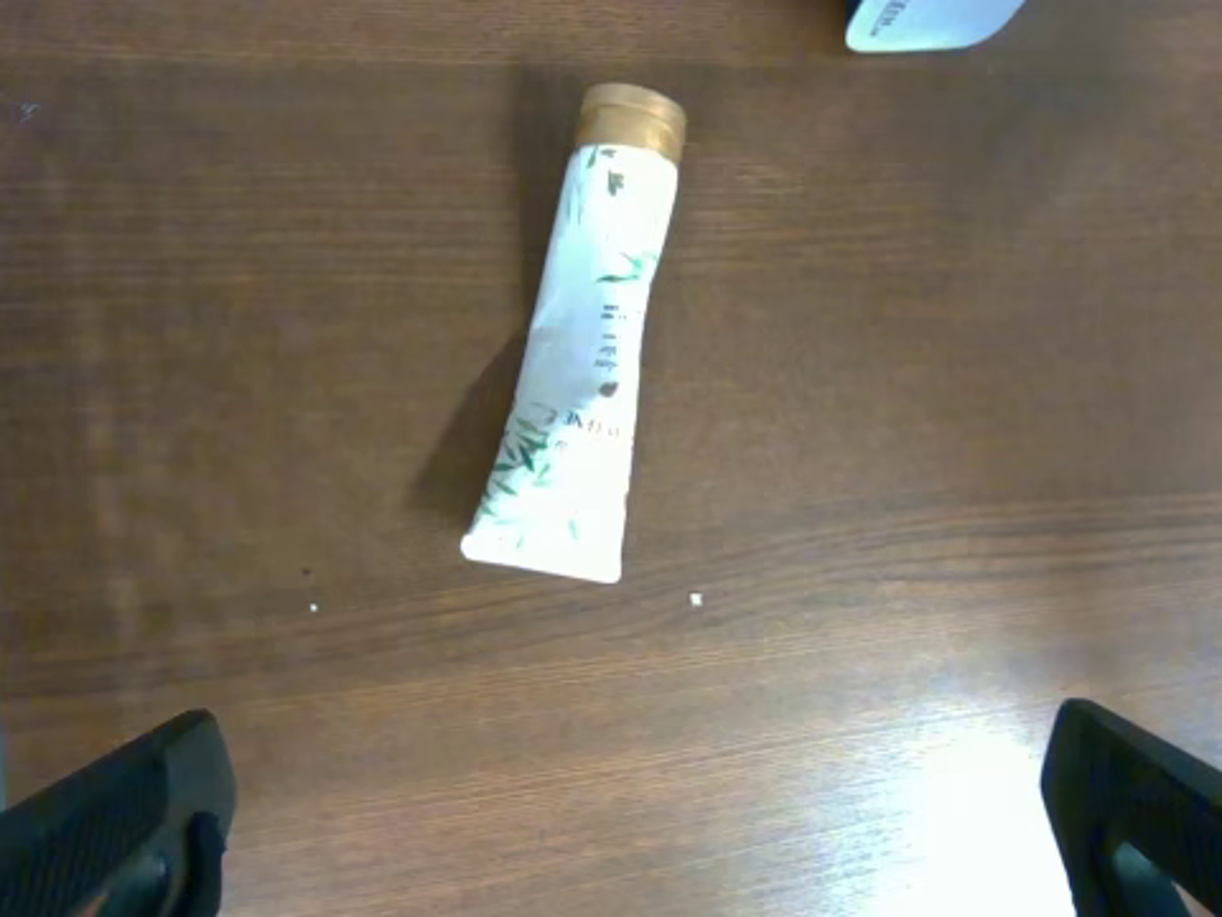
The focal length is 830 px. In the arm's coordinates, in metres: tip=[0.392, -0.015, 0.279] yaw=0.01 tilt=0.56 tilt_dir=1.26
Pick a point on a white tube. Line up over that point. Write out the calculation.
White tube: pixel (548, 526)
Going straight down, the gripper lands at: (517, 579)
Offset right in the image ≈ 0.011 m
Offset up in the image ≈ 0.025 m
Image right, in the arm's axes = (cos(yaw), sin(yaw)) = (cos(0.01), sin(0.01)) = (1.000, 0.010)
Image up, in the arm's axes = (-sin(yaw), cos(yaw)) = (-0.010, 1.000)
Move = offset right × image right + offset up × image up = 0.011 × (1.000, 0.010) + 0.025 × (-0.010, 1.000) = (0.011, 0.025) m
New position = tip + move = (0.392, -0.015) + (0.011, 0.025) = (0.403, 0.010) m
Distance to move = √(0.011² + 0.025²) = 0.027 m
Lined up before the move (within 0.02 m)? 0.027 ≥ 0.02, so no
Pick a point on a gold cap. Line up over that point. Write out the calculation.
Gold cap: pixel (627, 115)
Going straight down, the gripper lands at: (517, 579)
Offset right in the image ≈ 0.039 m
Offset up in the image ≈ 0.198 m
Image right, in the arm's axes = (cos(yaw), sin(yaw)) = (cos(0.01), sin(0.01)) = (1.000, 0.010)
Image up, in the arm's axes = (-sin(yaw), cos(yaw)) = (-0.010, 1.000)
Move = offset right × image right + offset up × image up = 0.039 × (1.000, 0.010) + 0.198 × (-0.010, 1.000) = (0.037, 0.198) m
New position = tip + move = (0.392, -0.015) + (0.037, 0.198) = (0.429, 0.183) m
Distance to move = √(0.037² + 0.198²) = 0.201 m
Lined up before the move (within 0.02 m)? 0.201 ≥ 0.02, so no
